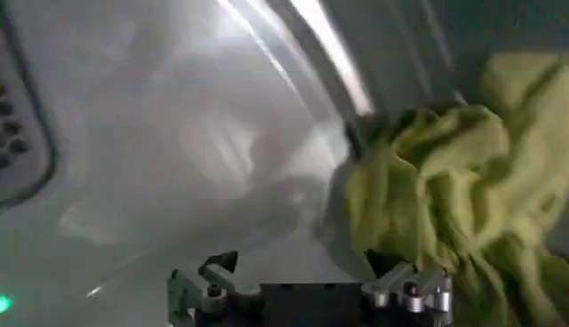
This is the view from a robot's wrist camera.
Depth to the point at (151, 114), please. Answer in cm. Answer: ~22.5 cm
Taking 16 cm as the threshold, is the point at (188, 186) beyond it from the camera? True or false? Answer: true
From the camera, how far is the point at (155, 53)? Answer in cm. Answer: ~21.6 cm
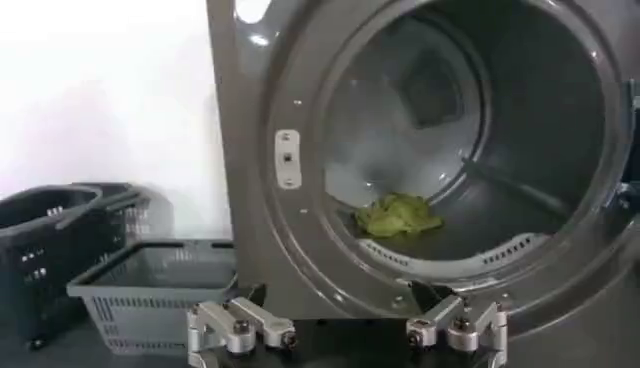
Depth to the point at (217, 146), please. Answer in cm. Answer: ~59.8 cm
Taking 40 cm as the threshold, is the point at (207, 93) beyond it from the camera? True or false? Answer: true
From the camera, how far is the point at (137, 225)? Answer in cm. Answer: ~65.1 cm
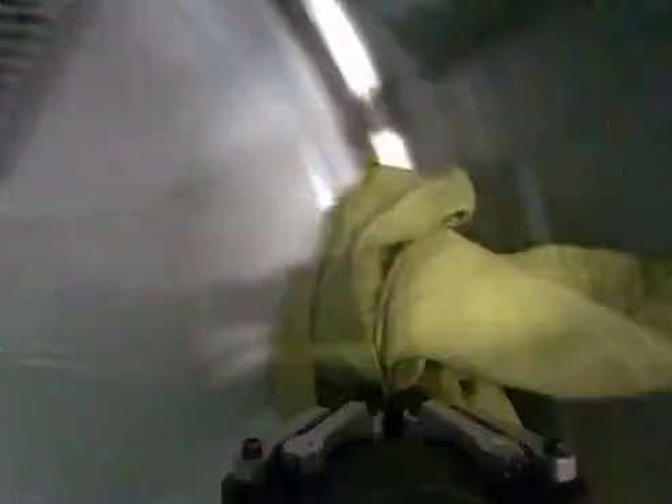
Depth to the point at (115, 215), please. Answer in cm. Answer: ~24.1 cm
Taking 50 cm as the threshold, is the point at (107, 229) beyond it from the camera? True or false? Answer: false
From the camera, how far is the point at (155, 229)? Answer in cm. Answer: ~24.6 cm
